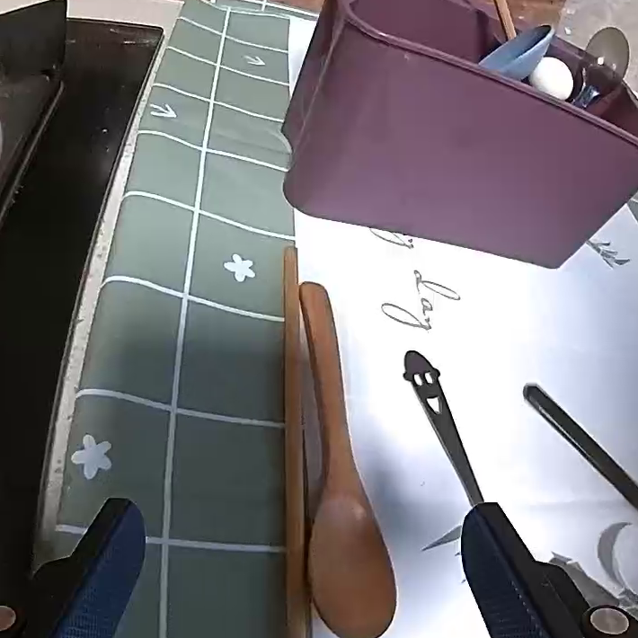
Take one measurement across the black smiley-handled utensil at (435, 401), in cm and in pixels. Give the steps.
True span ≈ 6.4 cm
Opposite edges: (408, 350), (477, 481)
Span in pixels = √((477 - 408)² + (481 - 350)²) = 148 px
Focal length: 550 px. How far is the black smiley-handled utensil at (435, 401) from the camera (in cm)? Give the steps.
Distance from the camera = focal length · true span / span in pixels = 550 · 6.4 / 148 = 23.8 cm
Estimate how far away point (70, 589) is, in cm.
8.0
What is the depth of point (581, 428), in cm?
24.7
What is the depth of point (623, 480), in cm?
23.8
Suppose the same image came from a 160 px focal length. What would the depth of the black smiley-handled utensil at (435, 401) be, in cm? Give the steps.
Distance from the camera = focal length · true span / span in pixels = 160 · 6.4 / 148 = 6.9 cm
